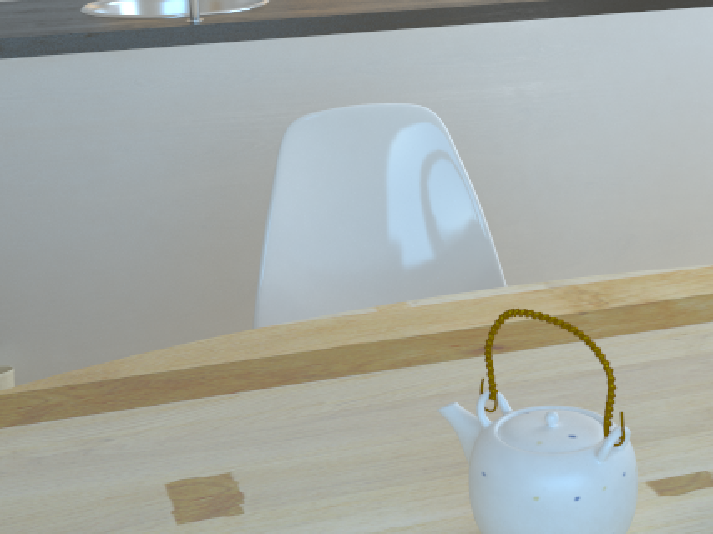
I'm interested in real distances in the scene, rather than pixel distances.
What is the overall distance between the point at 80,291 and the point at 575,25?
116 cm

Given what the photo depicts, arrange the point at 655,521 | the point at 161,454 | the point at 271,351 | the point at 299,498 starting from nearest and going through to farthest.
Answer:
the point at 655,521 < the point at 299,498 < the point at 161,454 < the point at 271,351

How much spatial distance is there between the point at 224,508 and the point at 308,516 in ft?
0.27

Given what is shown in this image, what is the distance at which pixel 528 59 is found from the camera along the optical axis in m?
3.12

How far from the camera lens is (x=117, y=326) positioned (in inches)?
121

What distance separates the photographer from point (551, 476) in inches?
49.0

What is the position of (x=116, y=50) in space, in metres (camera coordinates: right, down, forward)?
(-0.47, -0.42, 2.91)

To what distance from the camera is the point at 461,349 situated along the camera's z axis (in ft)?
5.89

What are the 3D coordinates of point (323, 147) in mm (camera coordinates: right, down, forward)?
(-53, -187, 2336)

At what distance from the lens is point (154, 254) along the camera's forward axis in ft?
9.99

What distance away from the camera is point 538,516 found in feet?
4.10

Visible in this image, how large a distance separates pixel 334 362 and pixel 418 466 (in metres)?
0.30

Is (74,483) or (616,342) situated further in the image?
(616,342)

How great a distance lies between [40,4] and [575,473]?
2.39 metres

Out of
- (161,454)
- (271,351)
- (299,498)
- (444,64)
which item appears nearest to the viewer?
(299,498)

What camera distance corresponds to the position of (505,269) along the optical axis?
3.25 metres

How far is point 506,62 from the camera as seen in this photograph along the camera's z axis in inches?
123

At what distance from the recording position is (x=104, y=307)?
3052 mm

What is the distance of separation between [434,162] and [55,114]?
2.96 feet

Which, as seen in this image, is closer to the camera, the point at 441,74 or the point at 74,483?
the point at 74,483

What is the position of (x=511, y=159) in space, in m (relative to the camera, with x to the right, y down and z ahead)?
(0.33, -0.23, 3.18)

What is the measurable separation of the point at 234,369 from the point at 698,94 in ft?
5.91

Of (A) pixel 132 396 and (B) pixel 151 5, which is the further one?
(B) pixel 151 5
